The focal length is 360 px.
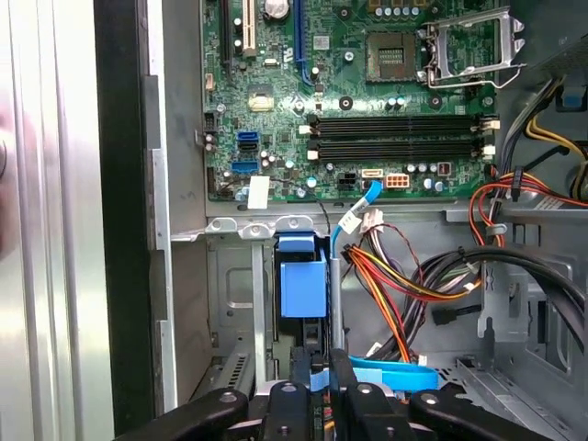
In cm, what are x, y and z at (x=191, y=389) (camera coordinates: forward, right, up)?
(24.3, -6.9, -11.0)

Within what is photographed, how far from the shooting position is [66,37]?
0.321 m

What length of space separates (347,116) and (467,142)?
10.0 cm

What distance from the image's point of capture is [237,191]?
1.005 ft

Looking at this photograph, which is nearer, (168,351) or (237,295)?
(168,351)

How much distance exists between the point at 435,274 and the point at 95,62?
0.812ft

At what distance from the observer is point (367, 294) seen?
0.322m

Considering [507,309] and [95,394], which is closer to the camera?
[507,309]

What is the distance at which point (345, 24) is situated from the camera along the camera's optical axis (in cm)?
29.9

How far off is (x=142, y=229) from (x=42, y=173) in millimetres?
244

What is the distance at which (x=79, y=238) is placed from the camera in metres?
0.331

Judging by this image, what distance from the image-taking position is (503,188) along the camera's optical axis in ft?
0.943

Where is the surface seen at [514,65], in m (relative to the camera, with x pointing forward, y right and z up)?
(0.272, 0.167, 0.121)

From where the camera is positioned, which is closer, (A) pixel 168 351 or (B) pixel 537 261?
(A) pixel 168 351

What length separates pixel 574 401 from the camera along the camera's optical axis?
22.3 cm

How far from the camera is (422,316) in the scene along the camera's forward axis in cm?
26.5

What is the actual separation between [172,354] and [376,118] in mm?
233

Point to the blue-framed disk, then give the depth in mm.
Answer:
(303, 288), 170 mm
